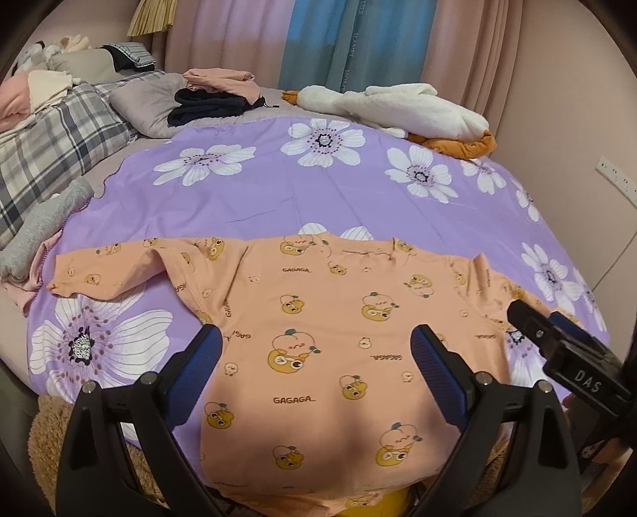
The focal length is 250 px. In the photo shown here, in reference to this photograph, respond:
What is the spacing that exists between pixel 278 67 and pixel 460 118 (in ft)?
3.52

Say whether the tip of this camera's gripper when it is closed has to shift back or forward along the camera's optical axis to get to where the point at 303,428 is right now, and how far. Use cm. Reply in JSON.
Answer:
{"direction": "forward", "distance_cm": 3.6}

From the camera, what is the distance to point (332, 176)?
53.2cm

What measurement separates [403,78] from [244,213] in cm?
137.3

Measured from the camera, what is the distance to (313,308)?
258 millimetres

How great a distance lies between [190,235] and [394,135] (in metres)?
0.70

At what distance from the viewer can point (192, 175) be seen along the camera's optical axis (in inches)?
17.41

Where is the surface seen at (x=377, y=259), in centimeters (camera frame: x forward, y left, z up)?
(33.5, -8.1, 0.1)

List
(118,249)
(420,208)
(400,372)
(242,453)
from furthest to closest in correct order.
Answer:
(420,208) > (118,249) > (400,372) > (242,453)

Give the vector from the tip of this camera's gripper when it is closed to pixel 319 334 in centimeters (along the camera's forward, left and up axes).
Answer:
(10.4, 0.0, -3.8)

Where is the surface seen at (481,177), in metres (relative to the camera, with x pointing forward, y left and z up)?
(0.671, -0.560, 0.285)

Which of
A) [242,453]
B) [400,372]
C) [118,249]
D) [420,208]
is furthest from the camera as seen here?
[420,208]

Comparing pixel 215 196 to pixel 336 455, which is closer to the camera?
pixel 336 455

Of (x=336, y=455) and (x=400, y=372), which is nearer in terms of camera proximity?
(x=336, y=455)

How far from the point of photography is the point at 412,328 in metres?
0.26

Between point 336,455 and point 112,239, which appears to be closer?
point 336,455

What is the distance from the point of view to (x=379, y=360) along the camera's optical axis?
8.66 inches

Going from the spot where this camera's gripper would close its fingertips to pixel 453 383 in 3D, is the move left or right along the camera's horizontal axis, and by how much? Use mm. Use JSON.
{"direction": "right", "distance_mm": 47}

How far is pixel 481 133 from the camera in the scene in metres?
0.60

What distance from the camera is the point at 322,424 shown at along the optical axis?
17.1 centimetres

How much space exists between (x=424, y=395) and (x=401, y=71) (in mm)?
1550

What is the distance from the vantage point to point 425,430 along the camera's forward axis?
173 millimetres

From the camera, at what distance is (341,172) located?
55.6 cm

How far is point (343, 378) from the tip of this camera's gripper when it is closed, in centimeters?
10.4

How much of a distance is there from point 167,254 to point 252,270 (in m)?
0.10

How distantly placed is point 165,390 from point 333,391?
0.535ft

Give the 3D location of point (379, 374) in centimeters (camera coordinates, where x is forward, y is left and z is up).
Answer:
(20.9, -5.7, -10.8)
